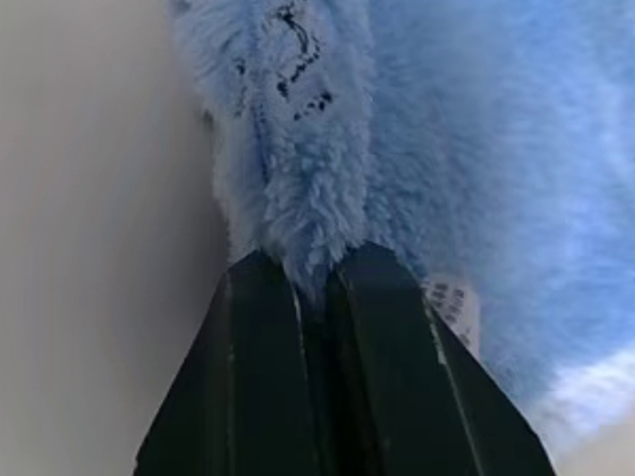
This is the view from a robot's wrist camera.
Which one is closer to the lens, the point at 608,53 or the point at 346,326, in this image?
the point at 346,326
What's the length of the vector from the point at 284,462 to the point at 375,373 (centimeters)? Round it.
1 cm
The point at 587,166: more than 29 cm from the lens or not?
no
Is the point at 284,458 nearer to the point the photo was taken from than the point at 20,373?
yes
